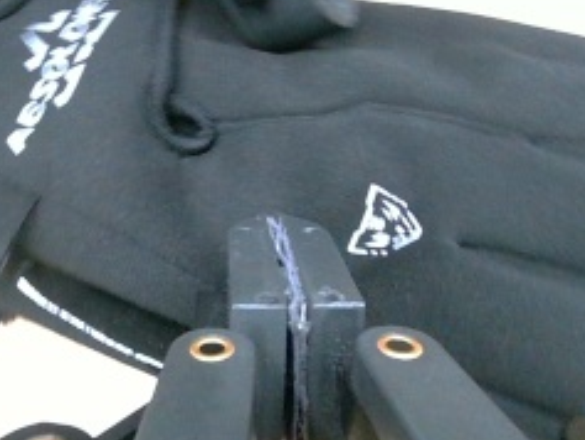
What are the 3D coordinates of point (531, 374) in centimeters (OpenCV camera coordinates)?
(4.7, 3.0, 11.1)

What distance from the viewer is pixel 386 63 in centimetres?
14.8

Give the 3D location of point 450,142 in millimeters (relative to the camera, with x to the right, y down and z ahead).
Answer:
(37, -19, 134)

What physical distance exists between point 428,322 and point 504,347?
1.5 centimetres

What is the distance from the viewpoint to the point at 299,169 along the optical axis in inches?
4.93

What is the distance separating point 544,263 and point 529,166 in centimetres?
2.5

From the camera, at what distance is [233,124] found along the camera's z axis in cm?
13.2

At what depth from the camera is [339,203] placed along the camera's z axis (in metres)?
0.122

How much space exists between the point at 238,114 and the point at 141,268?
4.9 cm

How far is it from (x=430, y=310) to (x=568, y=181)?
1.79 inches

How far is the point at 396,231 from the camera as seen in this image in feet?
0.401

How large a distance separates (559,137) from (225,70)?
0.085 meters

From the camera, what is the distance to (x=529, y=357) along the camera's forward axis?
0.366ft

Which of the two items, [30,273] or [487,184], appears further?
[487,184]

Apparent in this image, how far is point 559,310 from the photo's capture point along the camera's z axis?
0.113 meters

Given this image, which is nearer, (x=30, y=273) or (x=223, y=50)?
(x=30, y=273)

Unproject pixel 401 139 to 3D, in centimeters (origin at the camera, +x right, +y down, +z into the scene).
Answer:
(2.5, -1.9, 13.2)

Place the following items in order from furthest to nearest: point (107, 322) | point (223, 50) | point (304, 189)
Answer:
point (223, 50) → point (304, 189) → point (107, 322)

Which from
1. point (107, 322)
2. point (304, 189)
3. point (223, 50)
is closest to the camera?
point (107, 322)

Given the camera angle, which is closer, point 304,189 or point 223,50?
point 304,189

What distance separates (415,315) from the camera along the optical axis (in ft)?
0.379

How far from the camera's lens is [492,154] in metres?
0.133
